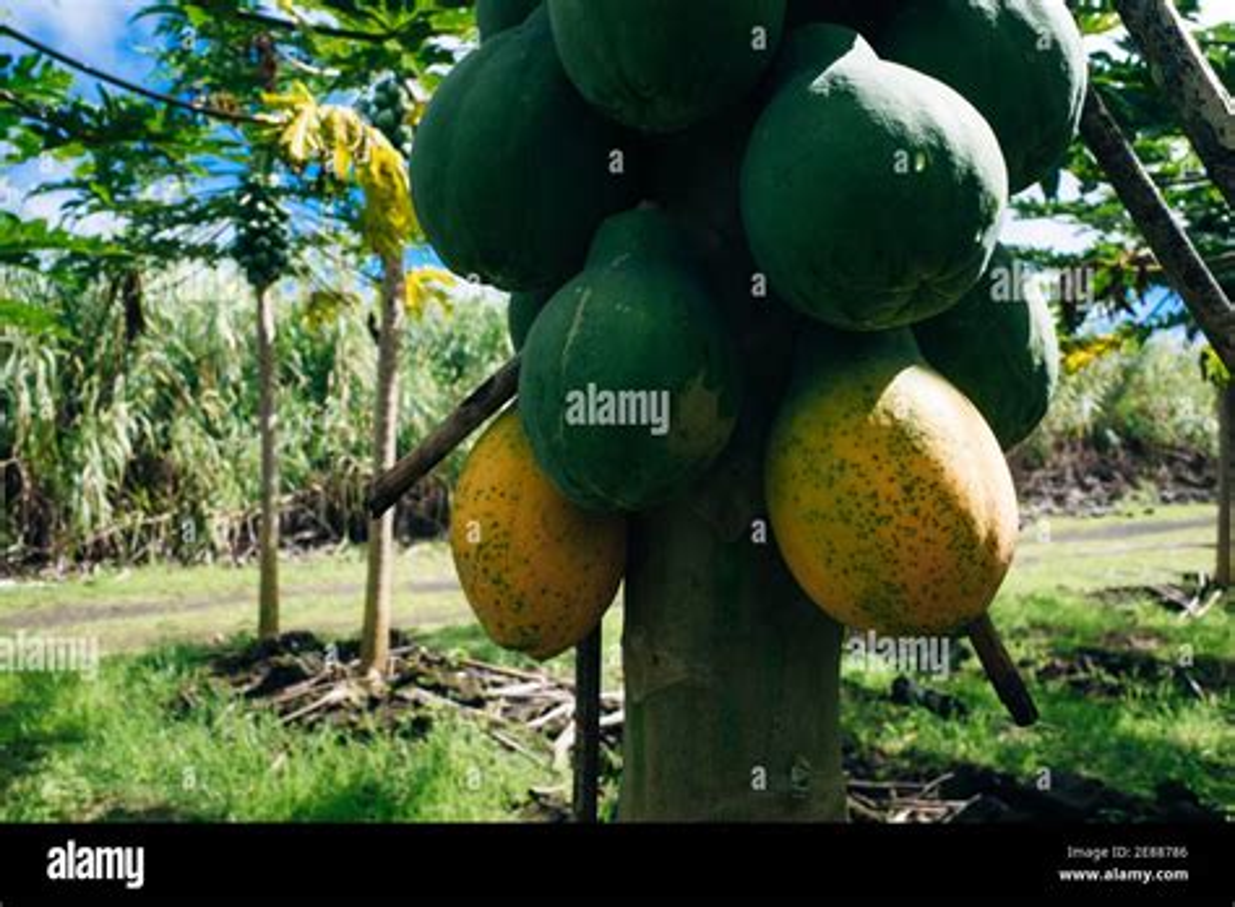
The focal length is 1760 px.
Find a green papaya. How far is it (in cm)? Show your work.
Position in the image: (868, 186)
Edges: (811, 27), (915, 321)
Size in the image = √((915 − 811)² + (321 − 27)²) = 312 px
Physical size ≈ 16.7 cm
Distance from the camera = focal length × physical size ÷ size in the image = 1760 × 16.7 ÷ 312 = 94.2 cm
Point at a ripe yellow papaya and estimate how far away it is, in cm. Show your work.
Position in the image: (889, 488)
Edges: (824, 334), (941, 632)
Size in the image = √((941 − 824)² + (632 − 334)²) = 320 px
Physical size ≈ 17.3 cm
Distance from the camera = focal length × physical size ÷ size in the image = 1760 × 17.3 ÷ 320 = 95.2 cm
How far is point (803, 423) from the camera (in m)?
0.953
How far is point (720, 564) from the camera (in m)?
0.962
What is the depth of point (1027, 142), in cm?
99.8
